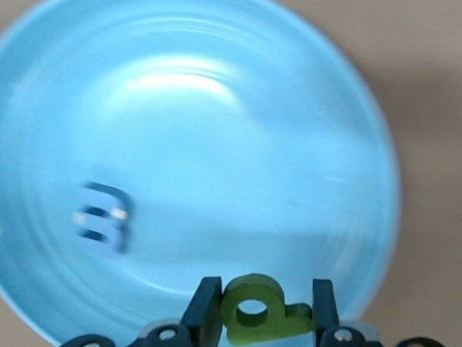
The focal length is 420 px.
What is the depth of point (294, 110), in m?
0.20
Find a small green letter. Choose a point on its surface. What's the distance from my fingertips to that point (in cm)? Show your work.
Where the fingertips would meet: pixel (265, 317), depth ≈ 16.4 cm
Small green letter: pixel (254, 320), depth ≈ 15.2 cm
Forward = object depth − fingertip depth = 15.2 − 16.4 = -1.2 cm
Right of the fingertips ≈ -0.3 cm
Down from the fingertips ≈ -0.4 cm
Straight-line distance = √(forward² + right² + down²) = √((-1.2)² + (-0.3)² + (-0.4)²) = 1.3 cm
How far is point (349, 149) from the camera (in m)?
0.20
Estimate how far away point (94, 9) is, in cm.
17.6
